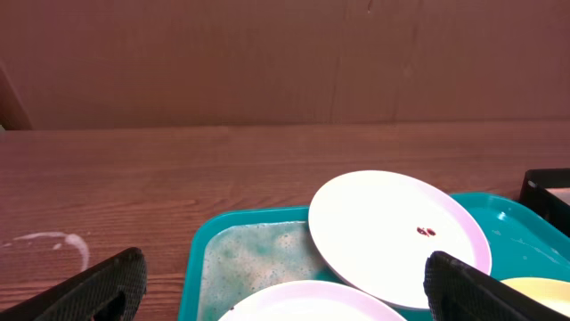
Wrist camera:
<question>What distance is the surface at (313, 193) from the camera at?
a) 0.41 meters
b) 0.24 meters
c) 0.14 meters</question>
<answer>a</answer>
<question>Checking: how far is the surface at (512, 197) from my camera right now?
a) 1.79 meters
b) 0.41 meters
c) 0.86 meters
d) 3.74 meters</question>
<answer>b</answer>
<question>If you measured from the camera, how much farther would the surface at (466, 52) be than the surface at (400, 298)?
a) 0.04 meters
b) 0.32 meters
c) 0.08 meters
d) 0.16 meters</question>
<answer>b</answer>
<question>Give the depth of the surface at (361, 137) relative to the camera.
a) 0.96 meters
b) 0.57 meters</question>
<answer>b</answer>
<question>Can you estimate how far the surface at (84, 69) is from the surface at (512, 197)?
a) 0.76 meters
b) 1.31 meters</question>
<answer>a</answer>
<question>Range to the surface at (222, 28)?
a) 0.52 meters
b) 0.27 meters
c) 0.99 meters</question>
<answer>a</answer>
